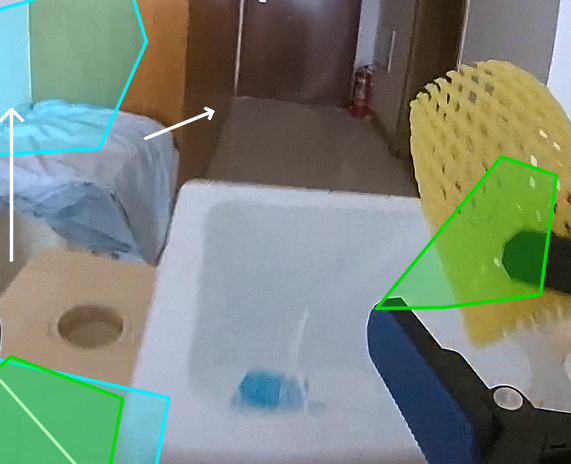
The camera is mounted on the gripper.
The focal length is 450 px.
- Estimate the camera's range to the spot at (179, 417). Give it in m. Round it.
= 0.13
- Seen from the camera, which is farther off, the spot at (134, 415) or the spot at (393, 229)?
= spot at (393, 229)
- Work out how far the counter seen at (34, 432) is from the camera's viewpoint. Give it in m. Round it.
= 0.26
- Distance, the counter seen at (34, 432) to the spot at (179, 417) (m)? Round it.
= 0.20
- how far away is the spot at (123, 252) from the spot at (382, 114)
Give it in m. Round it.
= 2.69
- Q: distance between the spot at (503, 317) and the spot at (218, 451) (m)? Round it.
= 0.11
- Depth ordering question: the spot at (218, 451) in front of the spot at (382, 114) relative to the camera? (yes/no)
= Yes
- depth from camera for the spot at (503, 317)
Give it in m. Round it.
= 0.16
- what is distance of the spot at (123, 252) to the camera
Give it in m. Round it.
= 1.18
